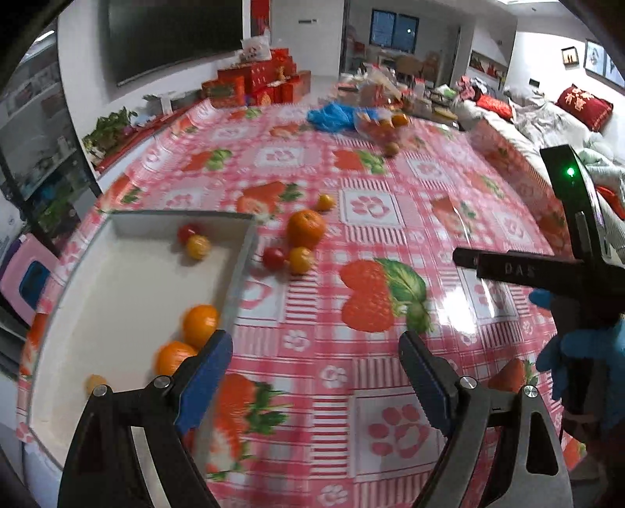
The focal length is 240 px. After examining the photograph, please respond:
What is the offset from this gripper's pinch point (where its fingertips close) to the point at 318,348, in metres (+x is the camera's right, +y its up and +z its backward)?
(0.003, -0.029, -0.051)

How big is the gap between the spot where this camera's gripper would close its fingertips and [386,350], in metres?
0.08

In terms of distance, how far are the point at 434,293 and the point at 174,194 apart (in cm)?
35.8

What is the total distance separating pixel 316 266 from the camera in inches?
9.04

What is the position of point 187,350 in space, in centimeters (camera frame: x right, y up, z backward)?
(-8.8, -5.8, -14.3)

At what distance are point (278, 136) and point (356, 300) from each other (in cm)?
36.5

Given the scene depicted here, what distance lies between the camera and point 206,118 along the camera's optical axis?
48.1cm

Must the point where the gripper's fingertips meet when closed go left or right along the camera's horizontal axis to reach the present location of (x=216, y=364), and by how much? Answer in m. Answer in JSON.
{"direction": "left", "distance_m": 0.042}

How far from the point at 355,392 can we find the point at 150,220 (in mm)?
277

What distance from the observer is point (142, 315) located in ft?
0.60

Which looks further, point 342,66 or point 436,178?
point 342,66

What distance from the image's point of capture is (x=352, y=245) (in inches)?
9.76

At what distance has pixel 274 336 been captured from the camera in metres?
0.19

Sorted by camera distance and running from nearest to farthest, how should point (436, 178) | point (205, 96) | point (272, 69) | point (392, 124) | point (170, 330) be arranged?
1. point (170, 330)
2. point (436, 178)
3. point (392, 124)
4. point (205, 96)
5. point (272, 69)

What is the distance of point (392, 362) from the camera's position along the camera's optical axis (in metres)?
0.17

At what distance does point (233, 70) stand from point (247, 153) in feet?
6.55

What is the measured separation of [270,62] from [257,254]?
8.667ft

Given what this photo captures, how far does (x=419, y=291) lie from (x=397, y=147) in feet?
0.92

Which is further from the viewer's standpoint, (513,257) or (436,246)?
(436,246)

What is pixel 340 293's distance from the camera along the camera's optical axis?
213mm

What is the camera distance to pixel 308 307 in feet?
0.67

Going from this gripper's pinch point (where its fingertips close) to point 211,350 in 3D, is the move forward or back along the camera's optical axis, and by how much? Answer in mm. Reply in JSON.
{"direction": "back", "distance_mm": 38}

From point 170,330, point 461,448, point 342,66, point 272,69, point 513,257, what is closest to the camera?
point 461,448

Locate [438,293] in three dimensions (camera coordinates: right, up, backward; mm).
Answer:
(122, -26, -215)

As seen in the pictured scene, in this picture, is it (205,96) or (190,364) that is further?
(205,96)

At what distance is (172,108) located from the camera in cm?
142.8

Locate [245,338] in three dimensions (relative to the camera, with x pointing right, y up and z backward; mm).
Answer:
(-56, -58, -184)
